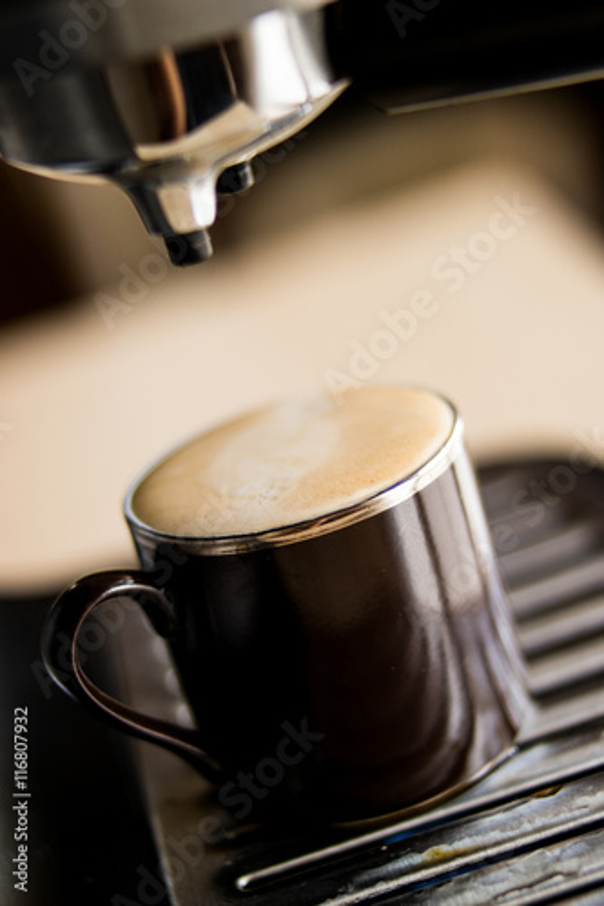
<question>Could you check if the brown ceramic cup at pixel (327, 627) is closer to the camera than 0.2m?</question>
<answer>No</answer>
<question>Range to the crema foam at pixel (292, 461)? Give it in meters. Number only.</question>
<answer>0.308</answer>
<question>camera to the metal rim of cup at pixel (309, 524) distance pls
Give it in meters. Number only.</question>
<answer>0.280</answer>
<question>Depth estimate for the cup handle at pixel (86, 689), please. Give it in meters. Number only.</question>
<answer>0.290</answer>
